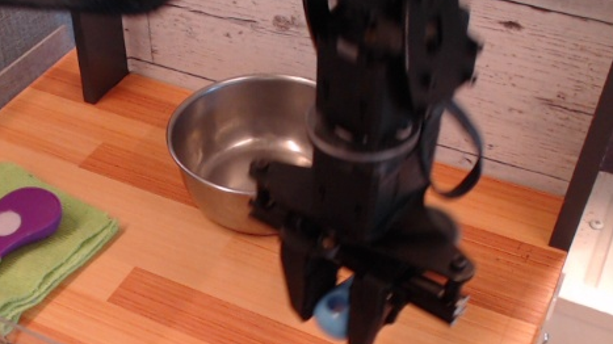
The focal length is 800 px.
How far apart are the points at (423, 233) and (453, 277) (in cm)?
2.3
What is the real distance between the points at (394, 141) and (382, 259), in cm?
5.7
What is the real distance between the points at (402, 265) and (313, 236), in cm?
4.1
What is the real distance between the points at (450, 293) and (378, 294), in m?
0.027
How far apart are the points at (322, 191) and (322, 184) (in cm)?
0.3
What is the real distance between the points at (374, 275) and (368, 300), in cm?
1.3
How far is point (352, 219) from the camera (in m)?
0.299
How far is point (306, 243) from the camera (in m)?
0.326
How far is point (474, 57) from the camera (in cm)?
26.8
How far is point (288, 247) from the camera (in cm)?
33.2
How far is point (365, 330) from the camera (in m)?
0.331
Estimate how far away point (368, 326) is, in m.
0.328
